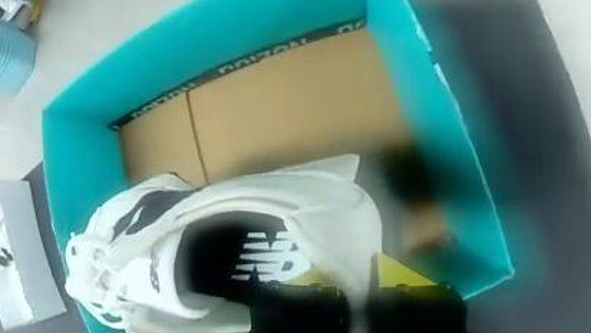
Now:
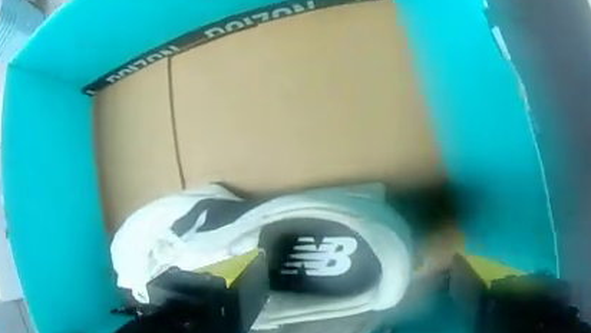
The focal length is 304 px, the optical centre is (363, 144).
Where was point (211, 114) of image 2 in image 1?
[228, 135]
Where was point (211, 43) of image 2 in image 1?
[223, 77]
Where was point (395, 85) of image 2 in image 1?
[373, 104]
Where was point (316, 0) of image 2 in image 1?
[307, 37]
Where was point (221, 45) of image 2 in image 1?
[232, 78]
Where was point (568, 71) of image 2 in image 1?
[521, 79]
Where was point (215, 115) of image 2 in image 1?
[232, 136]
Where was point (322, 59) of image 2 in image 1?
[314, 87]
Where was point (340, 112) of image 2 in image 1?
[332, 129]
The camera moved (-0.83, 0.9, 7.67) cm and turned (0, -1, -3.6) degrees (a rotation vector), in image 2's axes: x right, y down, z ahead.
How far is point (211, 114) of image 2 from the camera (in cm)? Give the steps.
Same point in image 1: (228, 135)
Lens distortion: too large to triangulate
Depth ~ 27.2 cm
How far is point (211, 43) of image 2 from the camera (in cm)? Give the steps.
Same point in image 1: (223, 77)
Lens distortion: too large to triangulate
Depth ~ 27.8 cm
